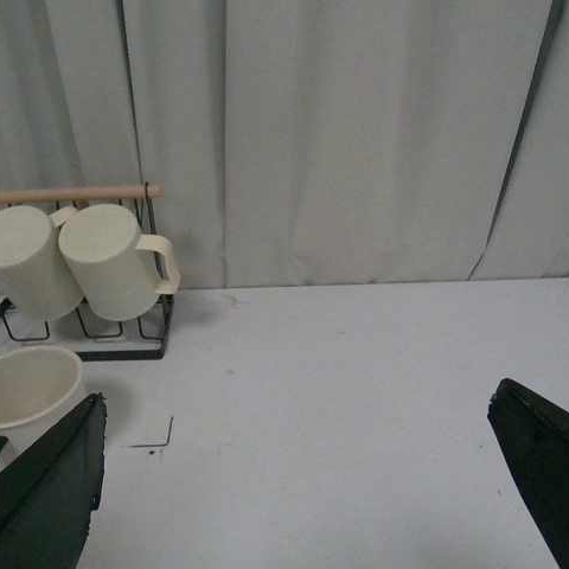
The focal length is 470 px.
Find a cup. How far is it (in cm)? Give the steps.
Location: (104, 248)
Opposite edges: (94, 206), (148, 309)
Apparent size = √((148 − 94)² + (309 − 206)²) = 116 px
True size ≈ 11.6 cm
Depth = focal length × true size ÷ apparent size = 470 × 11.6 ÷ 116 = 47.0 cm
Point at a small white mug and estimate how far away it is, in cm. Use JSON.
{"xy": [18, 394], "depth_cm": 40.7}
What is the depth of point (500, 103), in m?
0.50
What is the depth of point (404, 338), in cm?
55.2
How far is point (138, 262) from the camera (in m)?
0.45
